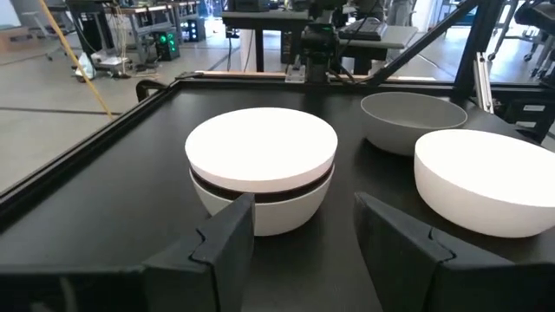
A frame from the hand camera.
| forward TCP travel left to the white bowl at (484, 172) | 23.6cm. |
| lateral correction for the white bowl at (484, 172) | Right. |
